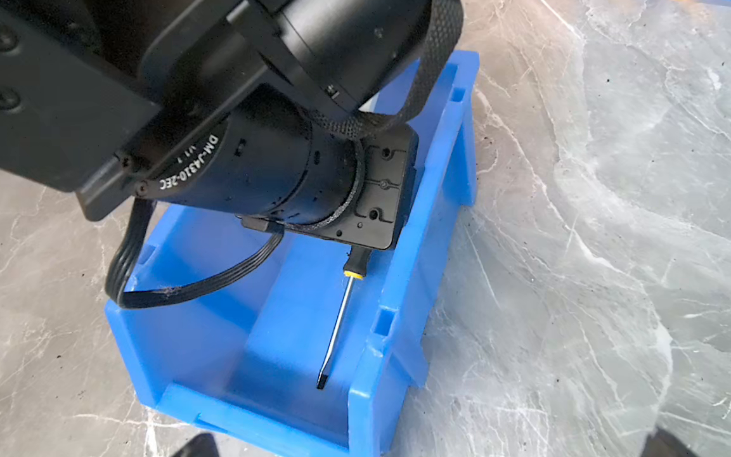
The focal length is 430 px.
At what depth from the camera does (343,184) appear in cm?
21.3

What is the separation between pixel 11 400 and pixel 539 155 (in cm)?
45.4

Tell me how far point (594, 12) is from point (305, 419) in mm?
440

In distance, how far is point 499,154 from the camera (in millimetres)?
356

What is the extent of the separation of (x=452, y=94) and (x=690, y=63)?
266 mm

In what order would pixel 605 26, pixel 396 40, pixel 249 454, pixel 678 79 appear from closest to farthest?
pixel 396 40
pixel 249 454
pixel 678 79
pixel 605 26

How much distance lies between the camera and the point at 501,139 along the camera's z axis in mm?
363

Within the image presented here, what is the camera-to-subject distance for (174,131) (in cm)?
13.3

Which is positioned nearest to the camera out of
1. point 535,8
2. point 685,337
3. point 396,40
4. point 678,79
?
point 396,40

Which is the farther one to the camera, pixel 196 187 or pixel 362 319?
pixel 362 319

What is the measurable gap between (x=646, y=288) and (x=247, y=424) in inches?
10.50

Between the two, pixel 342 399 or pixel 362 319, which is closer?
pixel 342 399

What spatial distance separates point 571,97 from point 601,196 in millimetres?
103

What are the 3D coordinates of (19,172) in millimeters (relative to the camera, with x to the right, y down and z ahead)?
(-80, -13, 115)

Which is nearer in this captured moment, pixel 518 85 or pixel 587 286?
pixel 587 286

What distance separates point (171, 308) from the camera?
0.889 ft

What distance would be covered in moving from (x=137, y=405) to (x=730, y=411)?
39.8 centimetres

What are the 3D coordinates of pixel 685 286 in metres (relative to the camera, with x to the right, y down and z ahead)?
(0.221, 0.038, 0.266)

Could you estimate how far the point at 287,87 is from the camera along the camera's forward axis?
0.14m

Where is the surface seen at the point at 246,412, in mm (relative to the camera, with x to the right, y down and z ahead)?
(-64, 96, 260)

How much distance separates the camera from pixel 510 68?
0.40 meters

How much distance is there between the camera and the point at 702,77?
1.095 ft

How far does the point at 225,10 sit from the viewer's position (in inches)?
4.63
